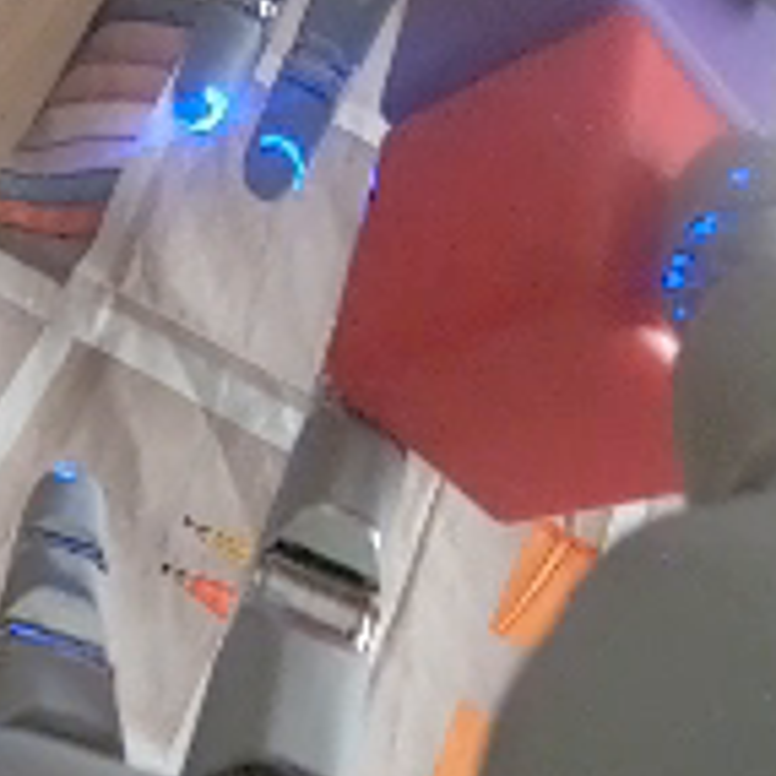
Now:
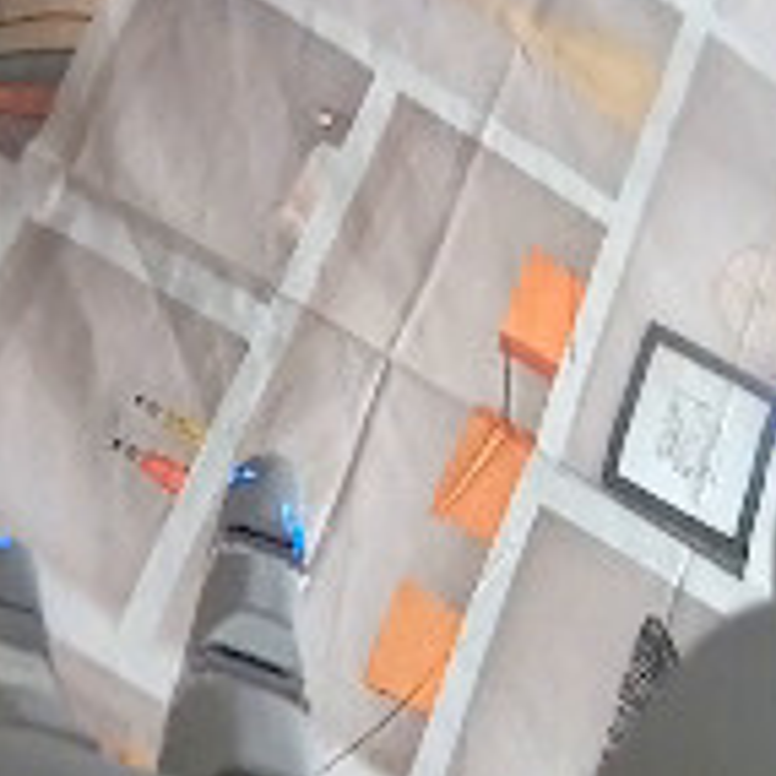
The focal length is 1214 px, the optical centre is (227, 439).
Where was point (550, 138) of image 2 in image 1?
hidden
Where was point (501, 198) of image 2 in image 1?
hidden
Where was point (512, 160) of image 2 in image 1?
hidden
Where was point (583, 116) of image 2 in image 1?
hidden
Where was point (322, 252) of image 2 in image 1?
hidden
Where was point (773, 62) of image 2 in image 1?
out of view
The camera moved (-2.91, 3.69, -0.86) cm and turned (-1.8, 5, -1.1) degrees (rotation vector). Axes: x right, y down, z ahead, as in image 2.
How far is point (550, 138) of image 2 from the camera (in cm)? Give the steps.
Same point in image 1: hidden, so can't triangulate
Depth by eye ~ 70.9 cm
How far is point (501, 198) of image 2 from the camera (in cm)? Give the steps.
Same point in image 1: hidden, so can't triangulate
Depth by eye ~ 69.0 cm
